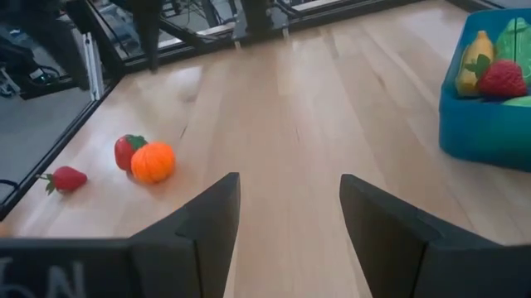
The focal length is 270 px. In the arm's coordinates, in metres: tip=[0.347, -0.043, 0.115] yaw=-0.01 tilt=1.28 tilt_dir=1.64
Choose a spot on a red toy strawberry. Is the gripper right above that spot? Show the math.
Red toy strawberry: at (67, 179)
Going straight down, the gripper lands: below the picture
Offset right in the picture ≈ -0.302 m
Offset up in the picture ≈ 0.175 m
Picture right, in the arm's axes = (cos(yaw), sin(yaw)) = (cos(-0.01), sin(-0.01)) = (1.000, -0.010)
Picture up, in the arm's axes = (-sin(yaw), cos(yaw)) = (0.010, 1.000)
Move = offset right × picture right + offset up × picture up = -0.302 × (1.000, -0.010) + 0.175 × (0.010, 1.000) = (-0.300, 0.178) m
Target = tip + move = (0.347, -0.043) + (-0.300, 0.178) = (0.047, 0.135) m
Length of the move = √((-0.300)² + 0.178²) = 0.349 m
Lined up (within 0.02 m)? 0.349 ≥ 0.02, so no
